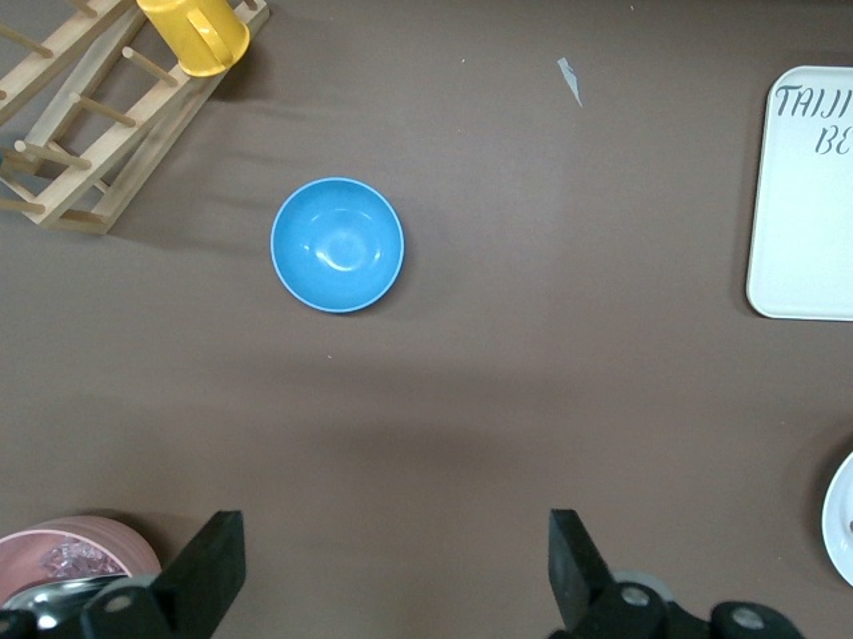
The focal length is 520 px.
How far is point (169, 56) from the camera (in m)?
0.543
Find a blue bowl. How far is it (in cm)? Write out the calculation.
Position in the image: (336, 242)
Edges: (337, 177), (337, 312)
Size in pixels = 312 − 177 = 135 px
Real size ≈ 13.7 cm
Distance = focal length × real size / size in pixels = 520 × 13.7 / 135 = 52.8 cm
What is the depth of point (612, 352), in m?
0.576
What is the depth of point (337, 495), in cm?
60.0
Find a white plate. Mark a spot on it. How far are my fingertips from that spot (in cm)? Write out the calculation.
Where the fingertips would meet: pixel (398, 520), depth ≈ 16.4 cm
White plate: pixel (801, 258), depth ≈ 56.0 cm
Forward = object depth − fingertip depth = 56.0 − 16.4 = 39.6 cm
Right of the fingertips ≈ 41.6 cm
Down from the fingertips ≈ -13.5 cm
Distance = √(forward² + right² + down²) = √(39.6² + 41.6² + (-13.5)²) = 59.0 cm
